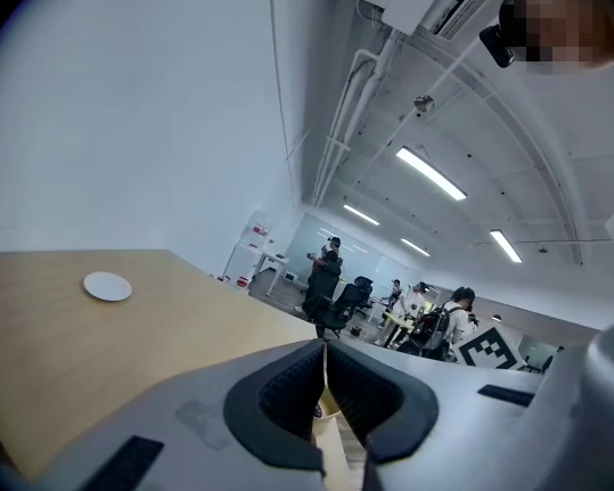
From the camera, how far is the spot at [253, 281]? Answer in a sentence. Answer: The range from the camera to the spot at [253, 281] is 3.33 metres.
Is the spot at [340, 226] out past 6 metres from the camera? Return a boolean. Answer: False
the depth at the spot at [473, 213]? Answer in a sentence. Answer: The spot at [473, 213] appears at a camera distance of 2.71 metres.
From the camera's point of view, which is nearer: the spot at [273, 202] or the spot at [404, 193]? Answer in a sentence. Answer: In the depth comparison of the spot at [273, 202] and the spot at [404, 193], the closer one is the spot at [273, 202].
